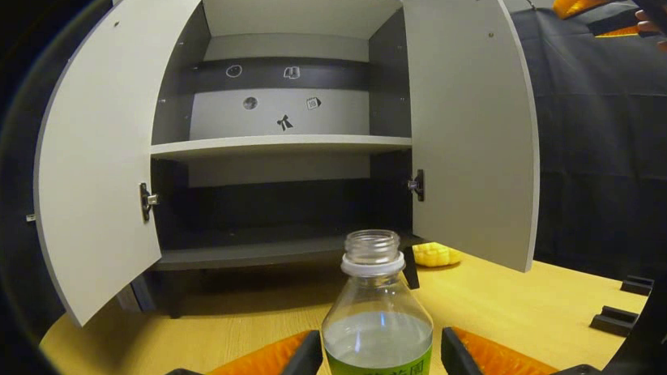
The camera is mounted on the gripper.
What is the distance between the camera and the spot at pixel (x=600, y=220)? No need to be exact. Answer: About 61 centimetres
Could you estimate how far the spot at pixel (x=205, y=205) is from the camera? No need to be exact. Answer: About 59 centimetres
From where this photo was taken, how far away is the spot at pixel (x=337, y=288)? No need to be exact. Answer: About 50 centimetres
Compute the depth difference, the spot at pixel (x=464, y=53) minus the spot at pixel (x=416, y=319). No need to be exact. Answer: About 19 centimetres
